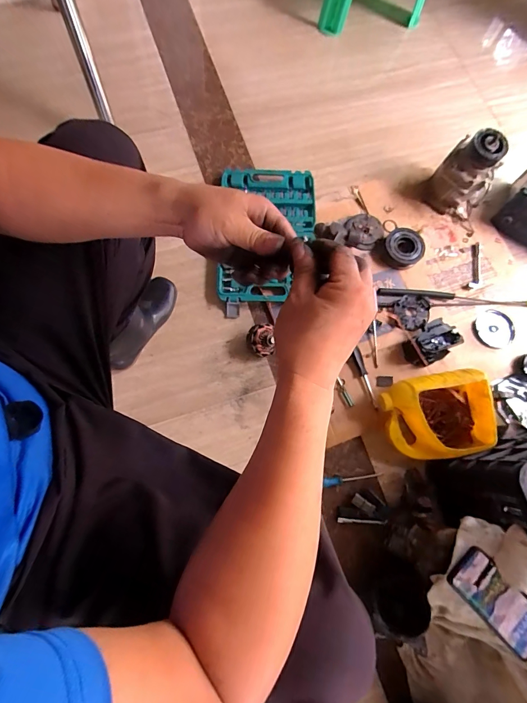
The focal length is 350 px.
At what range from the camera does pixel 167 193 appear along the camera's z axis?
33.1cm

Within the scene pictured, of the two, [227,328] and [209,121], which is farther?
[209,121]

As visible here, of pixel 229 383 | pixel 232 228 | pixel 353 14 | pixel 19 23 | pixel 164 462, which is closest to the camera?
pixel 232 228

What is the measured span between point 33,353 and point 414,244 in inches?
35.89

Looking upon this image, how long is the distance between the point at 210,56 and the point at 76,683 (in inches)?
54.91

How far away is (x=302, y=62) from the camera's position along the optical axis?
111.6 cm

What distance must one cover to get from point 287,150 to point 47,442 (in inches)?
39.75

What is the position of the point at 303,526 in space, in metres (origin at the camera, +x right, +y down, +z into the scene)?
(0.028, 0.124, 0.246)

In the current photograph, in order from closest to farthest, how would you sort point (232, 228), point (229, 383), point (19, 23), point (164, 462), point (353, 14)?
point (232, 228), point (164, 462), point (229, 383), point (19, 23), point (353, 14)

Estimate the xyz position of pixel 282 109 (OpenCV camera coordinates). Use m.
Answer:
(0.055, -0.726, 1.073)

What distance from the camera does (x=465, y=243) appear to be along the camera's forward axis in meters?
1.011

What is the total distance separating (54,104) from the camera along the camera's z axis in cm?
101.3

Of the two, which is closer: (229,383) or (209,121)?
(229,383)

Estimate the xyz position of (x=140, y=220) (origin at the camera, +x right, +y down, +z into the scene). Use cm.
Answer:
(-12.6, -13.3, 35.5)

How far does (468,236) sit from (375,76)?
2.131 ft

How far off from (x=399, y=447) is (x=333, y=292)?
0.629 m

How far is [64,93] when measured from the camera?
99.7 cm

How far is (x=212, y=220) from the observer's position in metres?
0.317

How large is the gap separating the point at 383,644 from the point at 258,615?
738 mm

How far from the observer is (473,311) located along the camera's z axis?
94.9 centimetres

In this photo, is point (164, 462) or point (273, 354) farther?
point (273, 354)

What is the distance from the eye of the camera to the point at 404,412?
764mm

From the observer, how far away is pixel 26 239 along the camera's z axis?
39.6 centimetres
